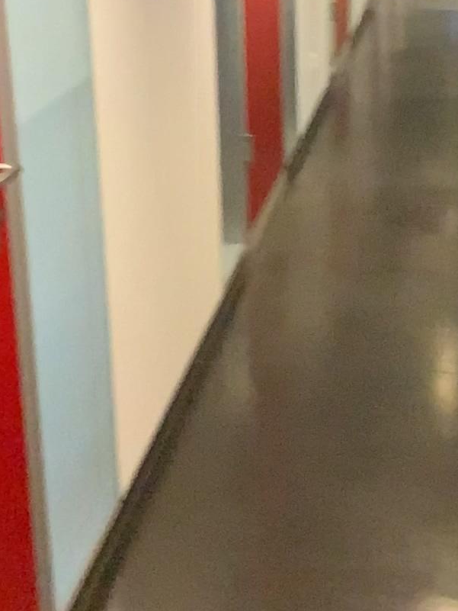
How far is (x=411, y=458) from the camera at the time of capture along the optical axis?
315 centimetres

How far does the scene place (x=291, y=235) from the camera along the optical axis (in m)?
4.77

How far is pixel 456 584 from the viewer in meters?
2.66

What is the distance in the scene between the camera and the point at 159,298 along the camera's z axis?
3.35 metres

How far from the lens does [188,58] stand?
10.6ft

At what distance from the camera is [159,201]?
3.31 metres

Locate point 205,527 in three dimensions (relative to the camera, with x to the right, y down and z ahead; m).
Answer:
(-0.05, 0.51, 2.90)

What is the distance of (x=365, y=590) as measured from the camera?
2.66 meters

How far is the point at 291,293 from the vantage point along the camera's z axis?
4.23m

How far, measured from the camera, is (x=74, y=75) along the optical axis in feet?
7.75
